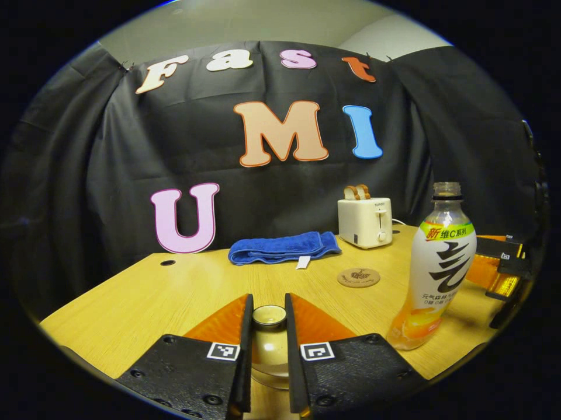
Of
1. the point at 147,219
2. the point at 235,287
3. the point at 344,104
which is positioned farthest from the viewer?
the point at 344,104

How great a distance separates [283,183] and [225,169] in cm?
23.3

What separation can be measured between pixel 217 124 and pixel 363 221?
676 mm

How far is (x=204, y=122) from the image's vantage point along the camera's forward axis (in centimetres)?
64.9

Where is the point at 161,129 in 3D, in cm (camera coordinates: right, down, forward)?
(-50.7, -40.3, 61.8)

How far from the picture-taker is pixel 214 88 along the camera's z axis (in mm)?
646

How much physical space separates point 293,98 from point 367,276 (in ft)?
2.68

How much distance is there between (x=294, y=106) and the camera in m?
0.70

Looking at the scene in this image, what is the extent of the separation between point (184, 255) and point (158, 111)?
73.6cm

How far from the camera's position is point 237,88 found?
26.11 inches

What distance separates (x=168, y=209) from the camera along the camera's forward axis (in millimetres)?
642

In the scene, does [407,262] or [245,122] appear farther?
[245,122]

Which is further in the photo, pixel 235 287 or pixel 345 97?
pixel 345 97

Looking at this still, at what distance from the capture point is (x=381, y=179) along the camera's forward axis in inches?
29.12

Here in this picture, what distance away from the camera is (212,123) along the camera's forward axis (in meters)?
0.65

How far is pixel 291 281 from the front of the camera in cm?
36.4

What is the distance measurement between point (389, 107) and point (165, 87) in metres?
1.17

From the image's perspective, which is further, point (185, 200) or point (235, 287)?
point (185, 200)

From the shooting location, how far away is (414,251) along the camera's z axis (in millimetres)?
112

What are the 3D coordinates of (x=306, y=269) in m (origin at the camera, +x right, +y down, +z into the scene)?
(0.063, 0.162, 0.423)

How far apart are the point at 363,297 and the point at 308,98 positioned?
2.876ft

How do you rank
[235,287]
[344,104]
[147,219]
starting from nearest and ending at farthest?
[235,287] → [147,219] → [344,104]

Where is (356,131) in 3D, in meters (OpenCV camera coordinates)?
(0.353, -0.411, 0.745)
